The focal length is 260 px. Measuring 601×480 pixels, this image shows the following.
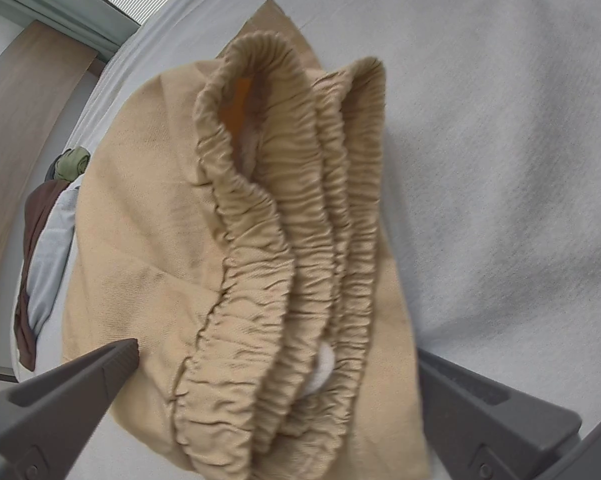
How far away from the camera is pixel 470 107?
8.4 centimetres

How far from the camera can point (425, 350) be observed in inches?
3.03

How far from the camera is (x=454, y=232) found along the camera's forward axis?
3.18 inches

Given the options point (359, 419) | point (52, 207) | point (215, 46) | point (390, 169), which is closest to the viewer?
point (359, 419)

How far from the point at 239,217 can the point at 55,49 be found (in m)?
1.49

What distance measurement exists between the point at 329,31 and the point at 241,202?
139mm

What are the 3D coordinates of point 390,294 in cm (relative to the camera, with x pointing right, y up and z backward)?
(3.0, -1.8, -8.6)

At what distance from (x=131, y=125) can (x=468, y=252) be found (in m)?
0.18

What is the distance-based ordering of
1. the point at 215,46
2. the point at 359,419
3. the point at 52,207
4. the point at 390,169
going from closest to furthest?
1. the point at 359,419
2. the point at 390,169
3. the point at 215,46
4. the point at 52,207

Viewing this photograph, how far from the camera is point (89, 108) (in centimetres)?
64.9

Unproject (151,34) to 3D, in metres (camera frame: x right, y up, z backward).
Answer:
(-0.387, 0.560, -0.498)

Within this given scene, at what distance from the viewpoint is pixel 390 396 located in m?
0.07

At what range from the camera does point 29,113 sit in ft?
1.95

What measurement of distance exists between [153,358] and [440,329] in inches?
3.87

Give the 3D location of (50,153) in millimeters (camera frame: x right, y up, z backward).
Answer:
(-957, 320, -679)

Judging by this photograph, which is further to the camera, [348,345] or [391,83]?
[391,83]

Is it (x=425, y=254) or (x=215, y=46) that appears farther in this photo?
(x=215, y=46)

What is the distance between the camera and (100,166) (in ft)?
0.43

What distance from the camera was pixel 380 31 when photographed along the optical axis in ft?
0.38

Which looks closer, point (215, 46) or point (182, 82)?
point (182, 82)

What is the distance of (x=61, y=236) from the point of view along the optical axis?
309 millimetres

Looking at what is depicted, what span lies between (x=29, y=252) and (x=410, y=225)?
0.64 m

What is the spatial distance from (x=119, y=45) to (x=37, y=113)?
52.6cm
